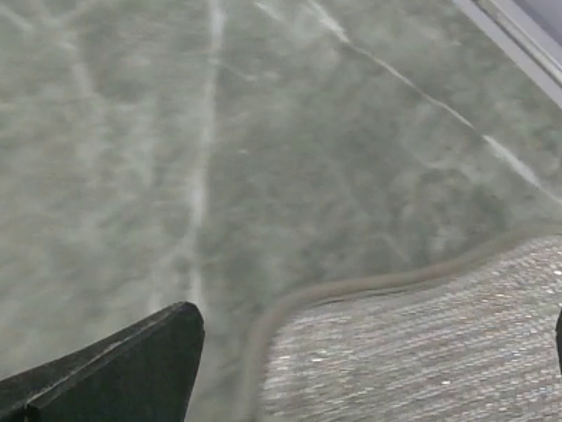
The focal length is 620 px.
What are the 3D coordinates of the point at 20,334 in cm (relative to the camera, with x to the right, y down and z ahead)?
(-9.2, 4.5, 24.2)

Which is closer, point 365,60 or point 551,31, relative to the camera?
point 365,60

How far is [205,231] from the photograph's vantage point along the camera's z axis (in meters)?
0.25

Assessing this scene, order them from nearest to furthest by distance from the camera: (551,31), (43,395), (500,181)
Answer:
(43,395)
(500,181)
(551,31)

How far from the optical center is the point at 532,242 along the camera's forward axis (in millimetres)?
228

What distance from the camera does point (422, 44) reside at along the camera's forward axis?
0.941 ft

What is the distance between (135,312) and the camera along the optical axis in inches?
9.54

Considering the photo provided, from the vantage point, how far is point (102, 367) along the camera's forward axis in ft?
0.36

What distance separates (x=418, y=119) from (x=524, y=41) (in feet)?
0.24

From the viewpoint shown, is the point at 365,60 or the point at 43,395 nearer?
the point at 43,395

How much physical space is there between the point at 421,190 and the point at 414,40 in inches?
3.14

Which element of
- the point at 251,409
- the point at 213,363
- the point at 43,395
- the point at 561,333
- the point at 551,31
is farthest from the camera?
the point at 551,31

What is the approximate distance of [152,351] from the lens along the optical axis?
0.414 ft

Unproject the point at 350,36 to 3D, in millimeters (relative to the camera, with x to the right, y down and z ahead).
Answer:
(33, -82, 291)

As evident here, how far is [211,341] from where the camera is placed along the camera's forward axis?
0.23 meters

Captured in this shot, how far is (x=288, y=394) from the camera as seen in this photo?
0.21 metres

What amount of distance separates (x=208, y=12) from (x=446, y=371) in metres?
0.20

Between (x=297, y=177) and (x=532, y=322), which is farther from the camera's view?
(x=297, y=177)

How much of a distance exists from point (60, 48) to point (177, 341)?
0.657 ft

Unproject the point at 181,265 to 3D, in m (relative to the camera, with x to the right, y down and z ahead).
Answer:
(-0.037, 0.021, 0.249)

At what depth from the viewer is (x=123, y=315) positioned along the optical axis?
242mm

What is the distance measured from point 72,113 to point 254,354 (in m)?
0.14

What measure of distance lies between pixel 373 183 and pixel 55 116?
0.445 feet
